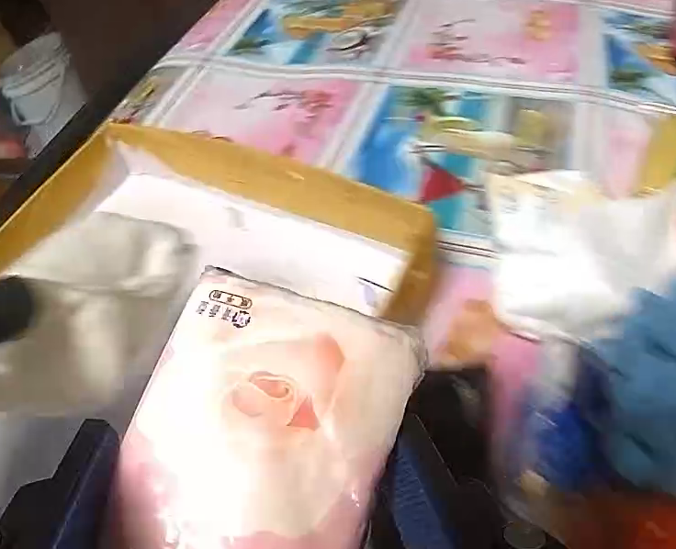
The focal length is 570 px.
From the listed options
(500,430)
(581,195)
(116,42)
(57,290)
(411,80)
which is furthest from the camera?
(116,42)

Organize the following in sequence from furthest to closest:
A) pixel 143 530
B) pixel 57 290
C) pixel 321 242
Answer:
pixel 321 242
pixel 57 290
pixel 143 530

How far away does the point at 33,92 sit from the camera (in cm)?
164.7

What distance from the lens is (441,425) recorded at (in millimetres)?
184

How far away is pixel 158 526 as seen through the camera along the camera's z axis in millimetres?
100

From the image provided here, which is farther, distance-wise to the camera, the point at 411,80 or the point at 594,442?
the point at 411,80

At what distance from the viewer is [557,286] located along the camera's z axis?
0.731 ft

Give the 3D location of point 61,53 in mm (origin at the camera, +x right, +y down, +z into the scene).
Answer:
(-907, -758, 1645)

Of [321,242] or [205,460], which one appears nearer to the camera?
[205,460]

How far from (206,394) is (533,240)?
169 millimetres

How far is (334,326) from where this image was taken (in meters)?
0.124

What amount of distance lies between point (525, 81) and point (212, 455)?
1.104 ft

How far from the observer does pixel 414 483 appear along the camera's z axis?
0.099 m

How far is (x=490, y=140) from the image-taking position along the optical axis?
32.5 centimetres

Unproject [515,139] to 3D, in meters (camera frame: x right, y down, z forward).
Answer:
(0.108, -0.080, 0.322)

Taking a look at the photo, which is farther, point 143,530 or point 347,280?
point 347,280

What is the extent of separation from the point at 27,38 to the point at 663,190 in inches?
85.74

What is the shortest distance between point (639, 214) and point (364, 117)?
0.192 m

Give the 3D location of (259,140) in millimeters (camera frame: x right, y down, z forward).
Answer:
(-51, -90, 370)

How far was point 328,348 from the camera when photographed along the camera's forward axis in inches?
4.76

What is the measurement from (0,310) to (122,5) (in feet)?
5.032

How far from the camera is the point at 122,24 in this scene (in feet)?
4.707

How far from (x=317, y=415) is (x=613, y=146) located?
0.274 metres
